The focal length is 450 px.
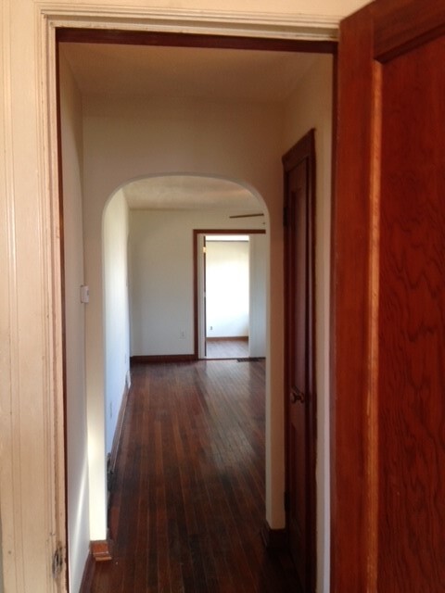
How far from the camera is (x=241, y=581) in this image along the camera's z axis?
7.82ft

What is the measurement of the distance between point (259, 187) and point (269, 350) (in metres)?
0.92

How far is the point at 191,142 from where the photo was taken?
246 cm

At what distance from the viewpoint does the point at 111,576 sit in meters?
2.41

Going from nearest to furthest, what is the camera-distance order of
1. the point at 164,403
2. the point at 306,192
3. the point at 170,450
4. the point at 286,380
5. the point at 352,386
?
the point at 352,386, the point at 306,192, the point at 286,380, the point at 170,450, the point at 164,403

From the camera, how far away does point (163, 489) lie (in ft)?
11.0

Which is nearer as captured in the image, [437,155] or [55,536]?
[437,155]

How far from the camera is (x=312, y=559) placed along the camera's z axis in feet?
6.95

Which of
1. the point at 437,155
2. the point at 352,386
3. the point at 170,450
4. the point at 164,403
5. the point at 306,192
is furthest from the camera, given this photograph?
the point at 164,403

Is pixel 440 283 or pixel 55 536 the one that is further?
pixel 55 536

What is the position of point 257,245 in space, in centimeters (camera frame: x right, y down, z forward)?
(59, -87, 768)

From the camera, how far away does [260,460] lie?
3828mm

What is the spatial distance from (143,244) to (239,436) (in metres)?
3.96

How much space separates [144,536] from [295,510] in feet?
3.28

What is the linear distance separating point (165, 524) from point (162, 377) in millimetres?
3663

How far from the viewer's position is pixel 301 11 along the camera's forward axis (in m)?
1.00

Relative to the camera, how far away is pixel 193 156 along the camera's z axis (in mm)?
2461

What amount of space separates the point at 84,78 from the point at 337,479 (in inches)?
78.9

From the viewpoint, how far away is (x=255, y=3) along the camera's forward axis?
0.99 meters

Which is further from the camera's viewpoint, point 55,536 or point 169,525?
point 169,525

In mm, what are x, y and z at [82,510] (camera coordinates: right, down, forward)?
(-695, 1069, 2256)

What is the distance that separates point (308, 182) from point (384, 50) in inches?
45.9

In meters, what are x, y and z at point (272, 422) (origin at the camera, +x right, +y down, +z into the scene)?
(0.28, 0.72, 2.59)
